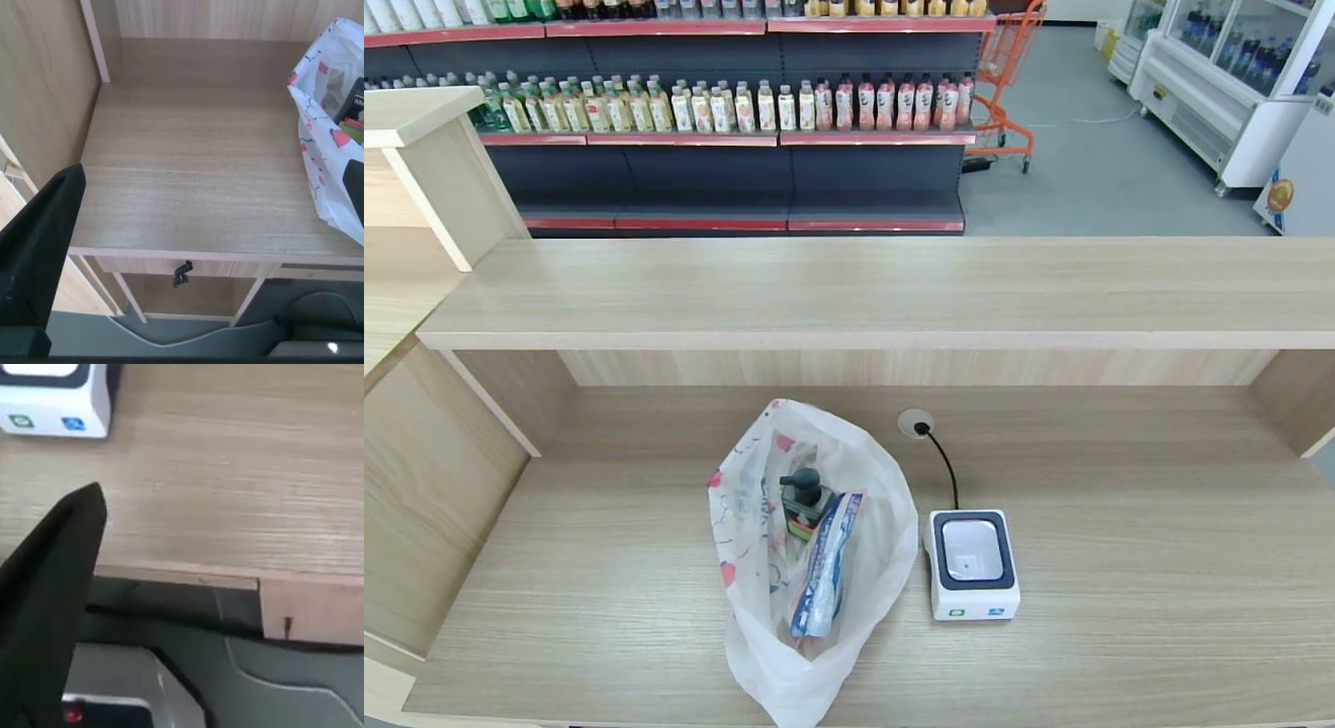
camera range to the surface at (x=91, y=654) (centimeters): 101
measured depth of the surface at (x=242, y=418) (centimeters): 45
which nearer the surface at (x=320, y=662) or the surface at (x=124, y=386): surface at (x=124, y=386)
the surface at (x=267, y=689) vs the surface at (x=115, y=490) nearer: surface at (x=115, y=490)
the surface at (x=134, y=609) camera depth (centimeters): 113
